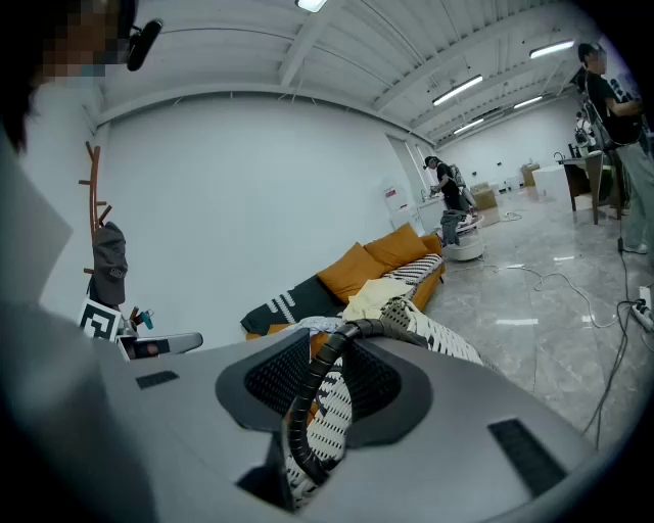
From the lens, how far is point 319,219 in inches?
54.10

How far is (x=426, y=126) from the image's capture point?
3350 mm

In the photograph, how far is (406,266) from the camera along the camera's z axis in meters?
1.267

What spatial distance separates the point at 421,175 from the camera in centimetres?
347.9

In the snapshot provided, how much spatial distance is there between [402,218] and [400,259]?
2.651ft

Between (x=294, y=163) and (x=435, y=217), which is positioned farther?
(x=435, y=217)

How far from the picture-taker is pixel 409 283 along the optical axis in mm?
983

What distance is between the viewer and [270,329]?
901mm

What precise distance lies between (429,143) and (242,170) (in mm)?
6413

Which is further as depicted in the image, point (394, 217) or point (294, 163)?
point (394, 217)

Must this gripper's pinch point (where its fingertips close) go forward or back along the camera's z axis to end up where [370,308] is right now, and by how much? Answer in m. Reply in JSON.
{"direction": "forward", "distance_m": 0.741}

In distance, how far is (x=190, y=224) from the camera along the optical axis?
820 millimetres

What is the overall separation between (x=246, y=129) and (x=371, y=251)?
167.9 cm

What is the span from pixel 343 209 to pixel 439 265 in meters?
1.042

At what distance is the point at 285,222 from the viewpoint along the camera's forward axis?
1.199 metres

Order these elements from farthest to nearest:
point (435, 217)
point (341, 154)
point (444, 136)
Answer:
point (444, 136), point (435, 217), point (341, 154)

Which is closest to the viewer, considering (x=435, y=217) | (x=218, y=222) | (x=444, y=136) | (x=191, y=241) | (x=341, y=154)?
(x=191, y=241)

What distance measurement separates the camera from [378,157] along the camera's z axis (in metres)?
2.130

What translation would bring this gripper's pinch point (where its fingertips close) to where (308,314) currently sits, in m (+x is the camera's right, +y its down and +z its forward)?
(-0.146, 0.358, 0.958)

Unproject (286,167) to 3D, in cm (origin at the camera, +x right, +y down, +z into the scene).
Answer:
(-39.1, -82.1, 127.3)

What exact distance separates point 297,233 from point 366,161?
1.534 metres

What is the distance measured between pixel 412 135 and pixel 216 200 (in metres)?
5.190

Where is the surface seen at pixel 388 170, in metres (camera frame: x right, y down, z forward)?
(0.960, -1.406, 2.228)

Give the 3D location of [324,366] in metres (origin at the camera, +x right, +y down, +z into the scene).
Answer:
(-0.003, 0.064, 0.080)

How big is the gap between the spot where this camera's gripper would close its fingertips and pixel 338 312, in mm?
1009

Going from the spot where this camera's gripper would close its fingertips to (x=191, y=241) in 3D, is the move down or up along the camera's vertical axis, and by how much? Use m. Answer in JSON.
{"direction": "up", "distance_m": 0.153}

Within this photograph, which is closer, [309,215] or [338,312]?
[338,312]
